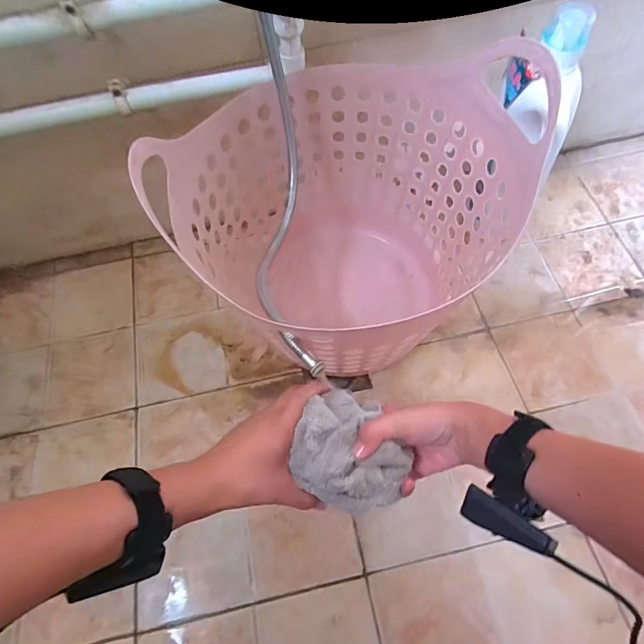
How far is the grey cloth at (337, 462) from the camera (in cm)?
37.0
